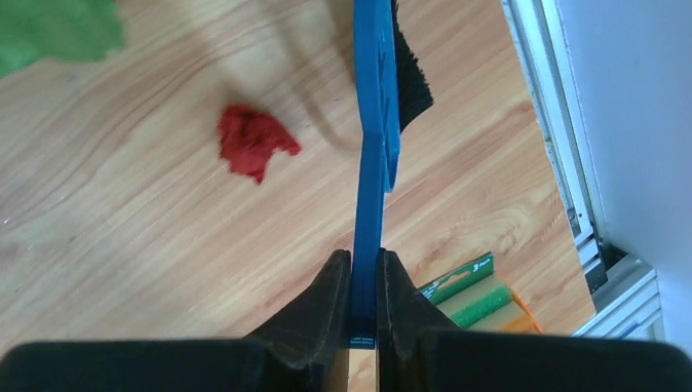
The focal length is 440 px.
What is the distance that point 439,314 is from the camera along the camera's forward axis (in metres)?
0.09

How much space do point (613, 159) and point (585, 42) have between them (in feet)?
0.36

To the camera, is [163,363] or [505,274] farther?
[505,274]

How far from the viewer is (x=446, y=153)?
26.1cm

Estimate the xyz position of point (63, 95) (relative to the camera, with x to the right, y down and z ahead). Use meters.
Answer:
(-0.112, -0.040, 0.179)

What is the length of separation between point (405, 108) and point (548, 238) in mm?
185

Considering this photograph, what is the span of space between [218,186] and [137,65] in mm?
64

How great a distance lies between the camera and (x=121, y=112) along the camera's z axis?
18.9 cm

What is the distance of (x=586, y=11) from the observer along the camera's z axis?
0.27 m

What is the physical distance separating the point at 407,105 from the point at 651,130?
0.20 meters

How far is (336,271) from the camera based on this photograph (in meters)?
0.12

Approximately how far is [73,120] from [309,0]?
0.11 metres

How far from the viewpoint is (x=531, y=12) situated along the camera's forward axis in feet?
0.91

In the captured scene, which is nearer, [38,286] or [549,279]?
[38,286]

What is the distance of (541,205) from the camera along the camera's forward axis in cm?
31.3

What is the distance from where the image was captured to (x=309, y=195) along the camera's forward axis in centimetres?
23.9

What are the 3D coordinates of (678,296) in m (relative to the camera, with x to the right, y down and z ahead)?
(0.321, 0.097, 0.408)

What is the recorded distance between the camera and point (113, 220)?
0.21 meters

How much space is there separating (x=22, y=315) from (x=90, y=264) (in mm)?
40

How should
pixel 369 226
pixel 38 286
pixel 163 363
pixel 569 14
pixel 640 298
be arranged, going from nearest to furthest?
pixel 163 363 → pixel 369 226 → pixel 38 286 → pixel 569 14 → pixel 640 298

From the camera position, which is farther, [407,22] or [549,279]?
[549,279]

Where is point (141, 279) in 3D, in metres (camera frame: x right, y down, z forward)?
(-0.103, 0.042, 0.224)

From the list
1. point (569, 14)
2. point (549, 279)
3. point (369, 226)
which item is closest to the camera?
point (369, 226)
